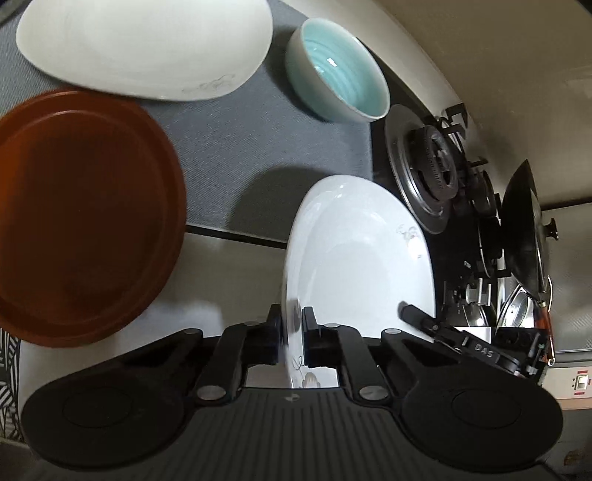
Input: What's the distance between the blue bowl seen at (337,72) and the spot at (417,356)?
Output: Roughly 11.3 inches
Input: Is the stove seen at (426,174) set back farther from the camera than the blue bowl seen at (337,72)? Write 1 for yes and 0 for no.
Output: 1
Input: For this image, determine the depth of the spot at (273,322).
Output: Roughly 4.3 inches
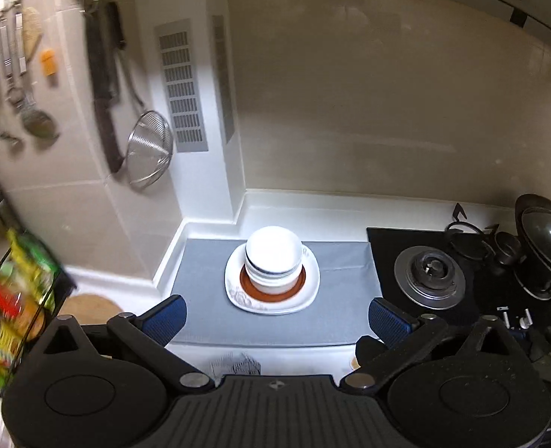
Input: What's the distance between the grey mat seen at (206,270) and the white square plate seen at (311,282)?
Output: Roughly 10.2 inches
Input: Is the black gas hob seen at (431,274) set back farther from the camera than the strainer seen at (150,150)? Write 1 for yes and 0 for no.
Output: 1
Input: For this image, determine the depth of the white square plate seen at (311,282).
Output: Roughly 24.2 inches
